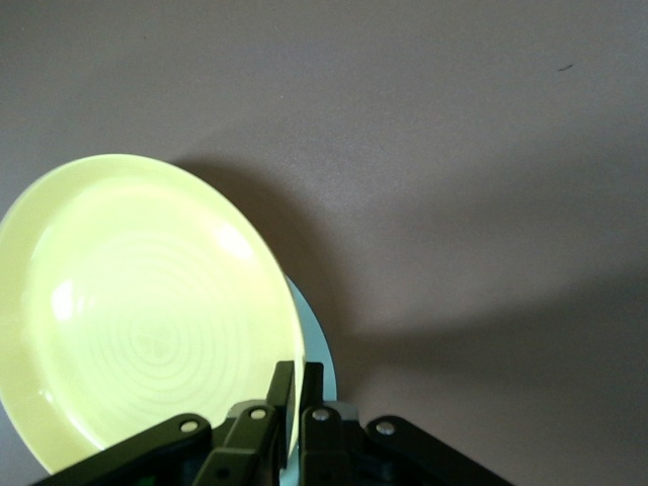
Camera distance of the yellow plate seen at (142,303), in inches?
8.2 inches, roughly.
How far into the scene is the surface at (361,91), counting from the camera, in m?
It's about 0.181 meters away.
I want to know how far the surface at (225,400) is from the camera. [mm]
197 millimeters.
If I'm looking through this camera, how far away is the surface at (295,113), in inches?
The camera is 7.5 inches from the surface at (295,113).
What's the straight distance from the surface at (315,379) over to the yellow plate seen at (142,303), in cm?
It's about 11.7 centimeters.
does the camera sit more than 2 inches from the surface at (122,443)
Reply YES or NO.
YES.
